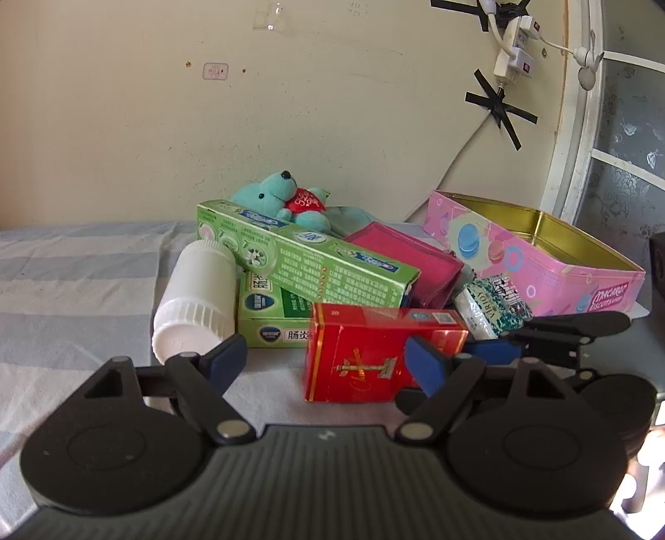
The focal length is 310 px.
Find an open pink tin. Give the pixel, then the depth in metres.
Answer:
[540, 266], 0.263 metres

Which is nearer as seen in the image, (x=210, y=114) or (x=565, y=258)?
(x=210, y=114)

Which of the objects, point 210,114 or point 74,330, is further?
point 210,114

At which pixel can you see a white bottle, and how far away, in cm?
(195, 299), 16.7 cm

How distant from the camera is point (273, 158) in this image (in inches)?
16.89

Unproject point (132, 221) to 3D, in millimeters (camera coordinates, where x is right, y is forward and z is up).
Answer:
(-287, 396, 69)

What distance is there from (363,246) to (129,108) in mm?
368

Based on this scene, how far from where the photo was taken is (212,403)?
7.0 centimetres

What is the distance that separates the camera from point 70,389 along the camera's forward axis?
5.41 inches

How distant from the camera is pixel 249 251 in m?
0.241

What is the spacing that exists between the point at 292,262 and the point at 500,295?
0.187m

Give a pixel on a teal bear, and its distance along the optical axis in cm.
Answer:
(287, 199), 30.6 cm

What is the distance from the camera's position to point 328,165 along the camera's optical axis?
46.0 centimetres

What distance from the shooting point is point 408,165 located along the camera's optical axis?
0.498 meters

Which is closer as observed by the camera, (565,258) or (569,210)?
(565,258)

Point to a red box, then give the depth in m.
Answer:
(366, 357), 0.160 m

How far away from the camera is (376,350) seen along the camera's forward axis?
158 millimetres

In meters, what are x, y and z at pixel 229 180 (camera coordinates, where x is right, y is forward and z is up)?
(-0.138, 0.425, 0.127)

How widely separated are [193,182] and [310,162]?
17.6 centimetres

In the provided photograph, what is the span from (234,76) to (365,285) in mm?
350

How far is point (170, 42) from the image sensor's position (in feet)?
0.976

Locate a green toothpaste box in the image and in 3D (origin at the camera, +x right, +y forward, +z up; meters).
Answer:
(308, 257), at (-0.011, 0.210, 0.007)
